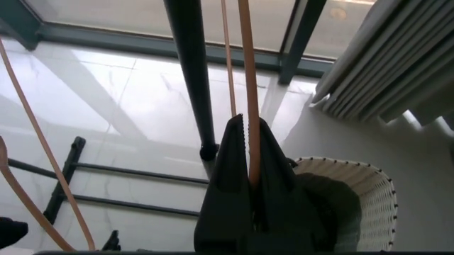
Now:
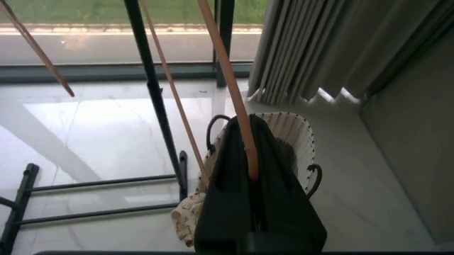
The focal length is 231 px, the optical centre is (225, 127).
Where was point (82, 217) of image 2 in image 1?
[118, 203]
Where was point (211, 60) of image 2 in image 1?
[278, 50]
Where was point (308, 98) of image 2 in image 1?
[388, 119]
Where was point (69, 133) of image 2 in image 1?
[116, 111]
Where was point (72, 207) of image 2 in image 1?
[110, 192]
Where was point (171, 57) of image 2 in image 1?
[236, 39]
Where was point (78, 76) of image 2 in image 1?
[132, 46]
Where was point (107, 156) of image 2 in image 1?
[149, 145]
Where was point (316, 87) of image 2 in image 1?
[404, 109]
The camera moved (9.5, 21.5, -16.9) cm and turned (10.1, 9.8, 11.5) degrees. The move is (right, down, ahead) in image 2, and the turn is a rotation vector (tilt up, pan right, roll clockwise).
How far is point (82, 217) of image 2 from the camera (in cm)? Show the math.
In image 1: (118, 203)
Lens distortion: small
Without the rotation = (118, 203) rotated by (-10.1, -9.8, -11.5) degrees = (79, 291)
Disparity in y = 291 - 217 = 74 px
Pixels from centre = 291 - 127 = 164 px
Depth = (focal length * move down - pixels from centre * move ahead) / disparity = (231 * 21.5 - 164 * (-16.9)) / 74 = (4966.5 - (-2771.6)) / 74 = 7738.1 / 74 = 104.6 cm
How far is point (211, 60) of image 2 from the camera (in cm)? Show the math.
In image 1: (278, 50)
Lens distortion: small
Without the rotation = (278, 50) rotated by (-10.1, -9.8, -11.5) degrees = (225, 89)
Disparity in y = 89 - 60 = 29 px
Pixels from centre = 89 - 127 = -38 px
Depth = (focal length * move down - pixels from centre * move ahead) / disparity = (231 * 21.5 - (-38) * (-16.9)) / 29 = (4966.5 - 642.2) / 29 = 4324.3 / 29 = 149.1 cm
